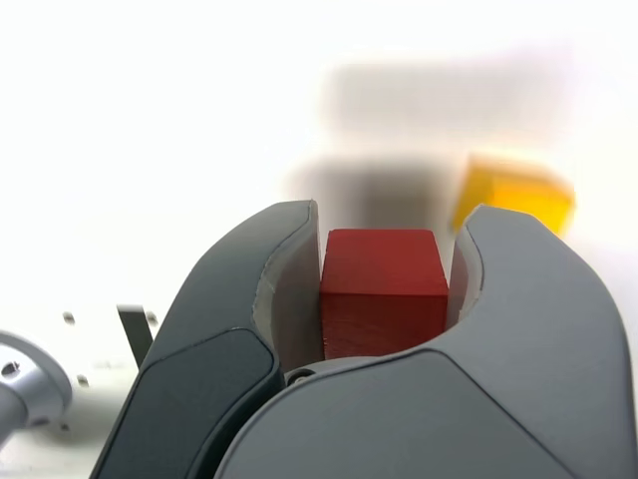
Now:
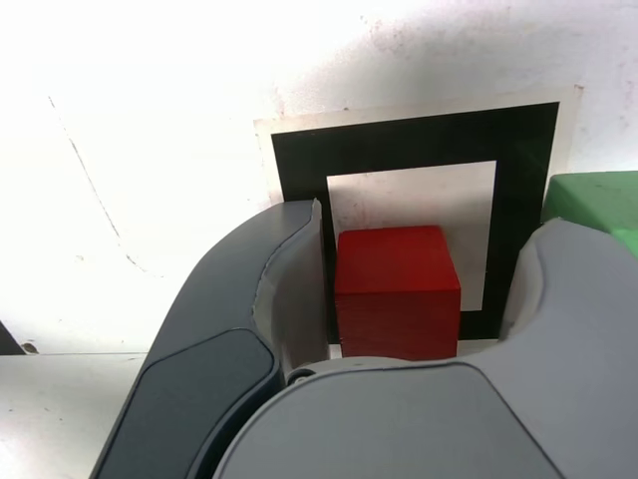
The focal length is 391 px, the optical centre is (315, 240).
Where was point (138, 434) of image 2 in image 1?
on the gripper
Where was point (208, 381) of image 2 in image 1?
on the gripper
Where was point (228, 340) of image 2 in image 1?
on the gripper
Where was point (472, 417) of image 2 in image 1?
on the gripper
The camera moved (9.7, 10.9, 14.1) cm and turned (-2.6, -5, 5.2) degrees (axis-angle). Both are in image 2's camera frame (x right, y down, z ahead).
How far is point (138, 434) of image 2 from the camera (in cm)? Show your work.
Match in image 1: it moves with the camera, so can't triangulate
Depth by eye ~ 6.0 cm
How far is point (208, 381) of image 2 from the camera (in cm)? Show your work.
Match in image 1: it moves with the camera, so can't triangulate
Depth by eye ~ 6.7 cm
